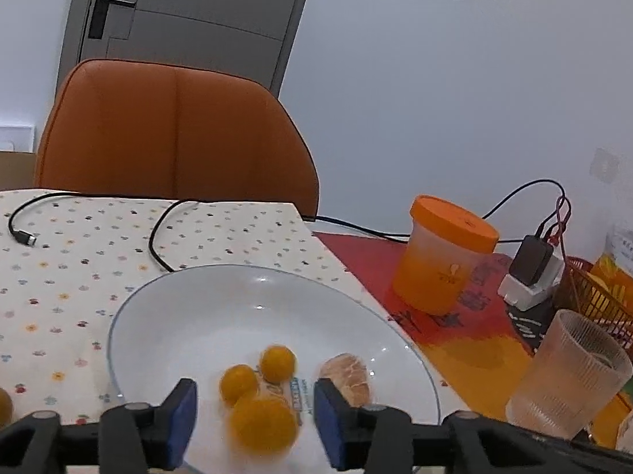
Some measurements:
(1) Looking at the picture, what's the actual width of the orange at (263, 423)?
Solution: 3.2 centimeters.
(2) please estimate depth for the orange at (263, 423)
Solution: 18.6 centimeters.
